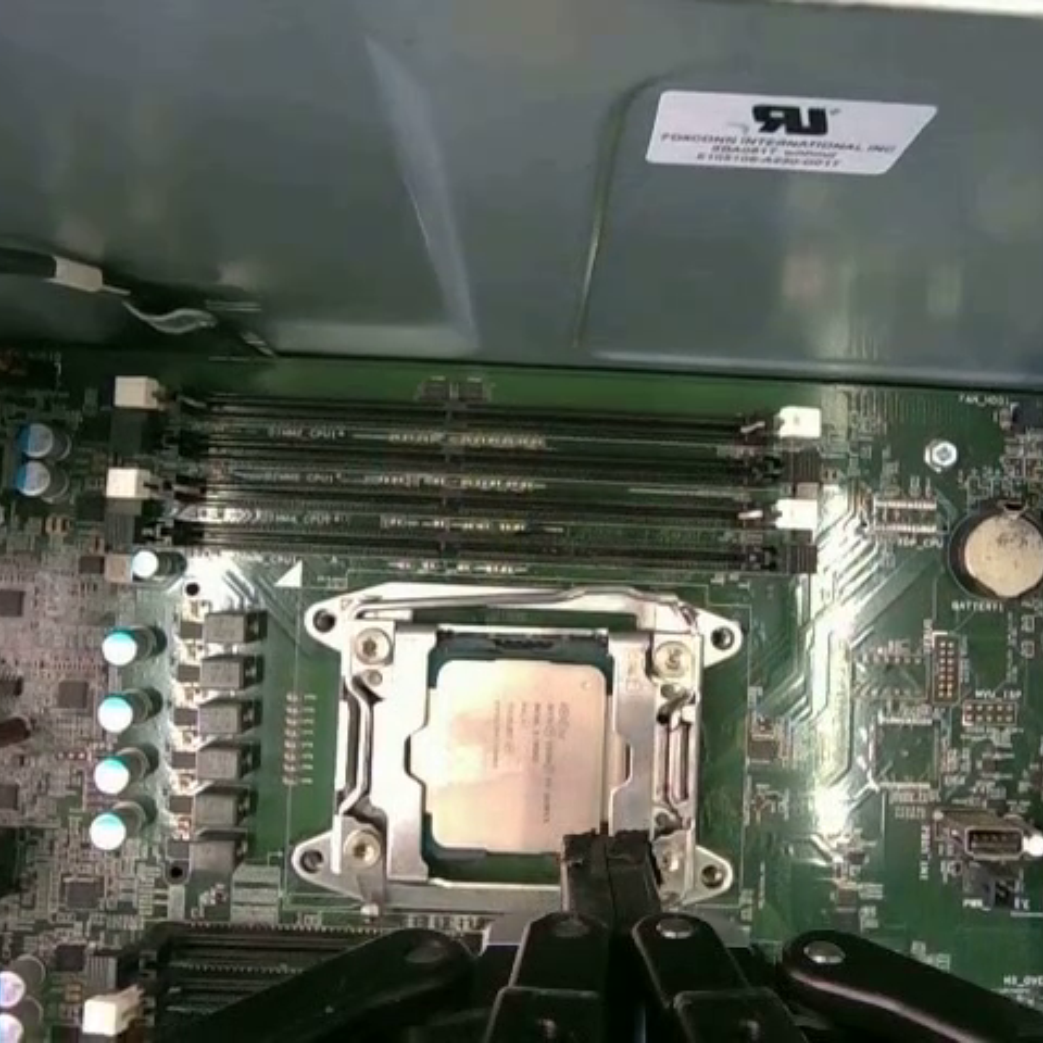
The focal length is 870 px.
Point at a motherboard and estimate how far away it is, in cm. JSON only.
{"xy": [279, 652], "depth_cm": 20.3}
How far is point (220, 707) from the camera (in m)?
0.195
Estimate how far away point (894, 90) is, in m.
0.089
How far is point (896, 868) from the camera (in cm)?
20.4
